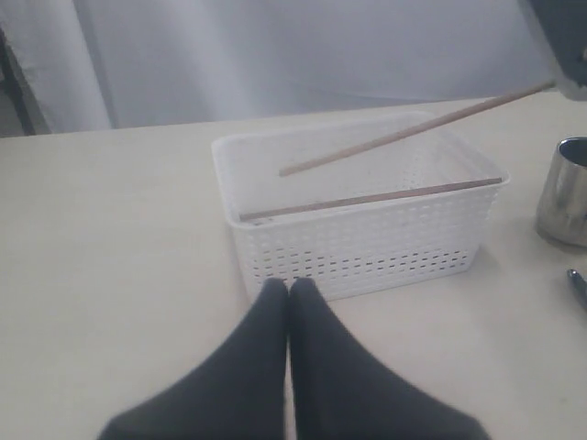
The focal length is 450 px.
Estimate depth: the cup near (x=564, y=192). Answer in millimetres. 389
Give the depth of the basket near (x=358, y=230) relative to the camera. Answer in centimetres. 32.9
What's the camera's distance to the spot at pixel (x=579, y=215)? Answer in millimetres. 390
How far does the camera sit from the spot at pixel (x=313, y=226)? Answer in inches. 12.7
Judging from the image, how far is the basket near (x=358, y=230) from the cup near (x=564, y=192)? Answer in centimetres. 19.6
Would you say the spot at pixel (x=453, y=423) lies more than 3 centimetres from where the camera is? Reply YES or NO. YES.
